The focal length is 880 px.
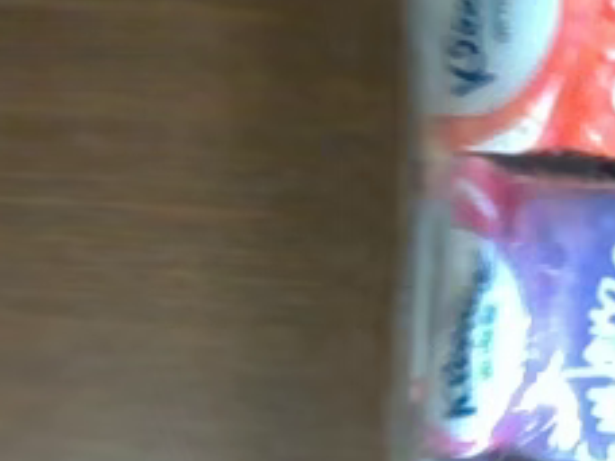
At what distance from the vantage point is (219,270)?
218mm

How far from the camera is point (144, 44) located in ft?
0.709

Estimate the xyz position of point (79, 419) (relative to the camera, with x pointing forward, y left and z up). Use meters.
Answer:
(0.229, 0.055, -0.047)

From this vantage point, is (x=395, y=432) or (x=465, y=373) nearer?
(x=465, y=373)

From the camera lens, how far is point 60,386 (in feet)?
0.752

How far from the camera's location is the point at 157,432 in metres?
0.226

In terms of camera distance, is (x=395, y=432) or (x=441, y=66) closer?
(x=441, y=66)

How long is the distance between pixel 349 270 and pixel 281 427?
43 millimetres

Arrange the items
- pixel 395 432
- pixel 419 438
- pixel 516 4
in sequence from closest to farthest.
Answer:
pixel 516 4 < pixel 419 438 < pixel 395 432

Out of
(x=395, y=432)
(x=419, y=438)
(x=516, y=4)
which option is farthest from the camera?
(x=395, y=432)

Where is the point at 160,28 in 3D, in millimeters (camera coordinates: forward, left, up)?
(215, 32, 46)

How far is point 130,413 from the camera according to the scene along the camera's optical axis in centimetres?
22.6

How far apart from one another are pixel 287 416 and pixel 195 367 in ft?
0.082

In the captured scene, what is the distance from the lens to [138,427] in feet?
0.743

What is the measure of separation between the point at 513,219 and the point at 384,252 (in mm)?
68

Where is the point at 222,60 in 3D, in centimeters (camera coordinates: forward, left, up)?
(21.3, 1.8, 3.9)

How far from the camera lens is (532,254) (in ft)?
0.470

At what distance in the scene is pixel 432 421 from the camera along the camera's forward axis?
0.511ft

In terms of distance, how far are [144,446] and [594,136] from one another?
14.1cm

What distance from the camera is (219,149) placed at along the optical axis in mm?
215

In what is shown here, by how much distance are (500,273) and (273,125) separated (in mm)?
83

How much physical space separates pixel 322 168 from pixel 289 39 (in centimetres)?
3.0
